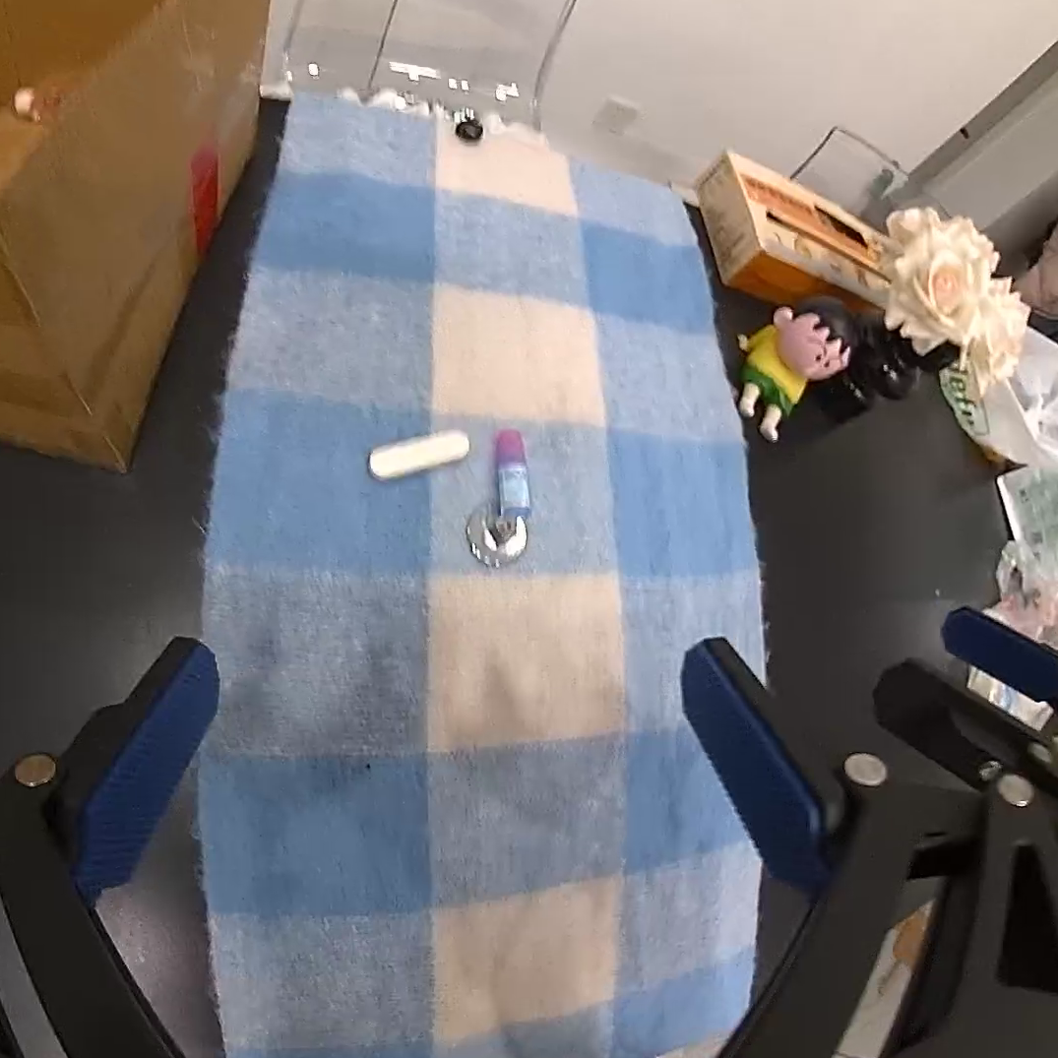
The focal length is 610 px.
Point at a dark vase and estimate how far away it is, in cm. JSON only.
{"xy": [888, 361], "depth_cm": 43.4}
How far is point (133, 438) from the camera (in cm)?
31.0
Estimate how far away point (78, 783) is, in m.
0.063
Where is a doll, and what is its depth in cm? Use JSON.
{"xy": [790, 365], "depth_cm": 44.6}
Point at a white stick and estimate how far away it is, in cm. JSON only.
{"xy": [419, 453], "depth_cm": 35.6}
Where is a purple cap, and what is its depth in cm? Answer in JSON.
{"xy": [510, 447], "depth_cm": 37.5}
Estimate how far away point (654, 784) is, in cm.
33.8
